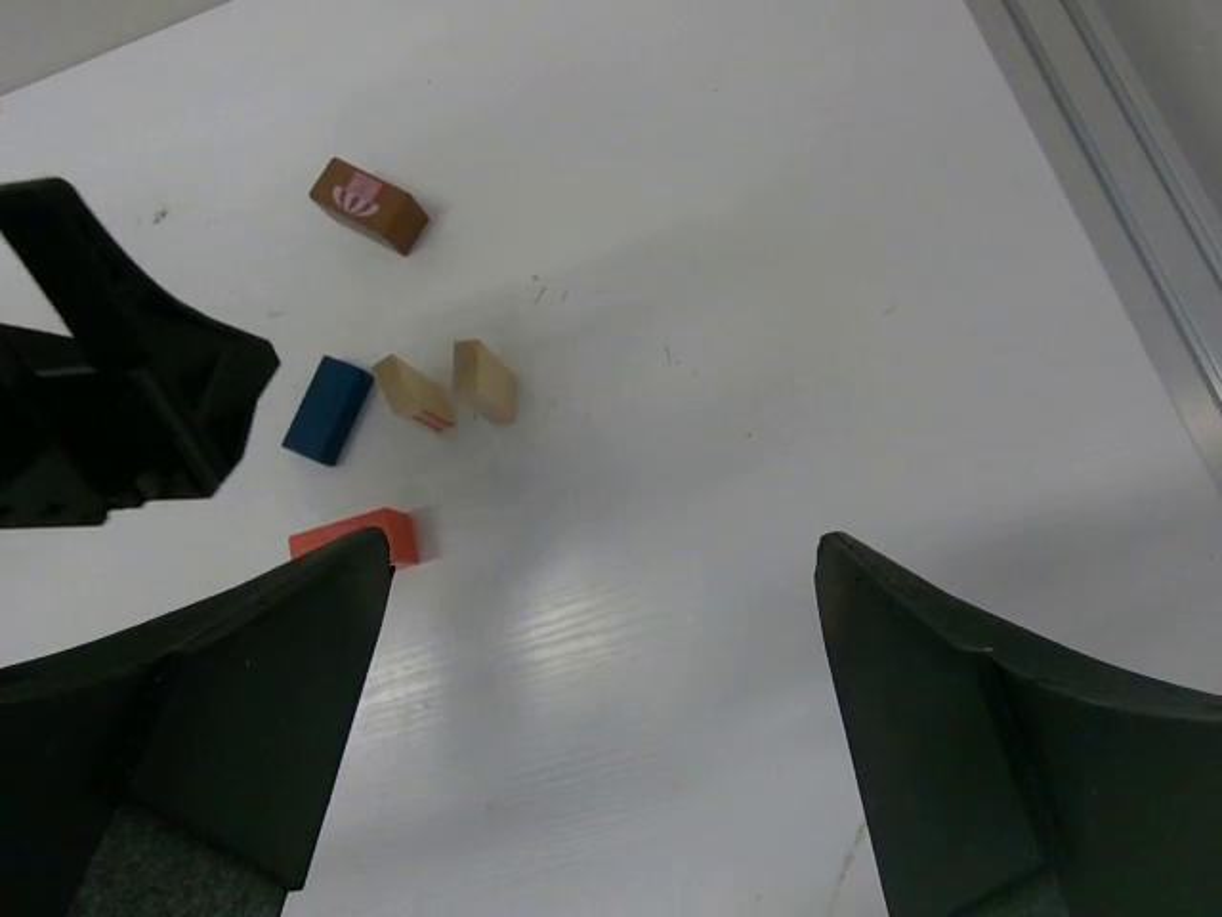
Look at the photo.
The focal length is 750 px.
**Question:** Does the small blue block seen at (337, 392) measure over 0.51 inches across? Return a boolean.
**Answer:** true

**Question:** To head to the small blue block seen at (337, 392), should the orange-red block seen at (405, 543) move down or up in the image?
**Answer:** up

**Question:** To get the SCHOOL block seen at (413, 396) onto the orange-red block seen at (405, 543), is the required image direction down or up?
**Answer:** down

